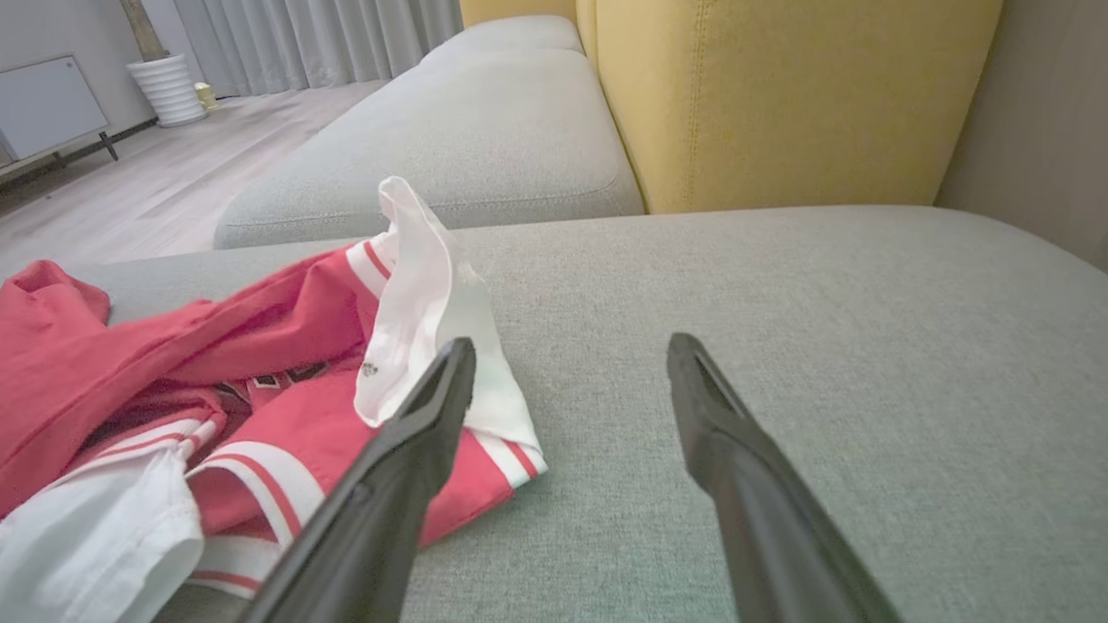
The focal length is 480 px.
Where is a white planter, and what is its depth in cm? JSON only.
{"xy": [161, 77], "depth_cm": 273.5}
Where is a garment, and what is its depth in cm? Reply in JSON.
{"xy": [212, 387], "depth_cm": 21.4}
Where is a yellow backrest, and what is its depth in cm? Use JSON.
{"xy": [784, 40], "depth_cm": 42.1}
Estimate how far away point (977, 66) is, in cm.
44.1
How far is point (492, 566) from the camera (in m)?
0.171
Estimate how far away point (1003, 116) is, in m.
0.439
